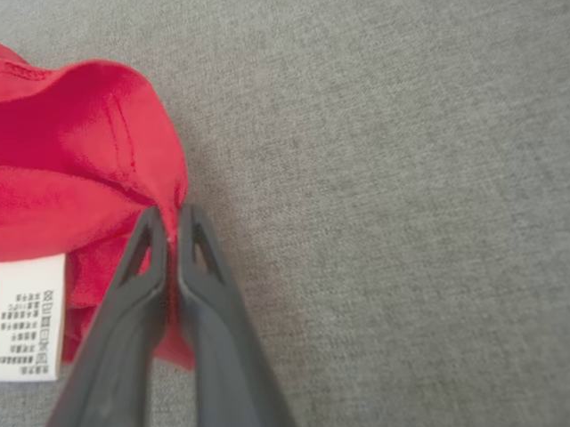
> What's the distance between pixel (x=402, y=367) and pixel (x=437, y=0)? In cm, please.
8.7
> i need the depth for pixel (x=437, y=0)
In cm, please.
11.5
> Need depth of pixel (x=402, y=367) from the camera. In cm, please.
8.9
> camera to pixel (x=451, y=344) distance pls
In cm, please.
9.0
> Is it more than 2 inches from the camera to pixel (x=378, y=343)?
yes
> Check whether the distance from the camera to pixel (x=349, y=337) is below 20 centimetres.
yes
